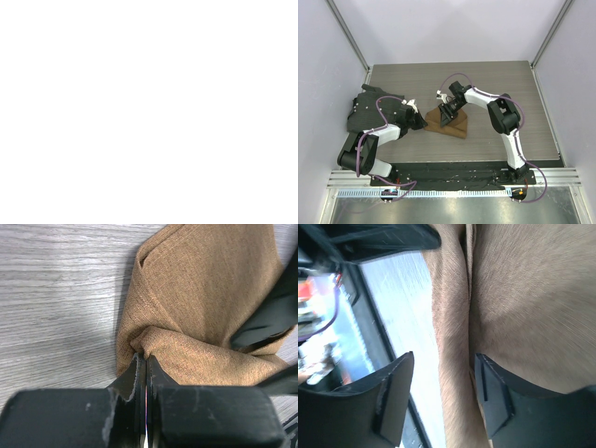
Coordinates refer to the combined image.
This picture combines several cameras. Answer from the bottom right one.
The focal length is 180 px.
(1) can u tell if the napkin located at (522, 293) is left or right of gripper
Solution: Right.
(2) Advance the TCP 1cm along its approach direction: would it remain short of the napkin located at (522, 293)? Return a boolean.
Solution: True
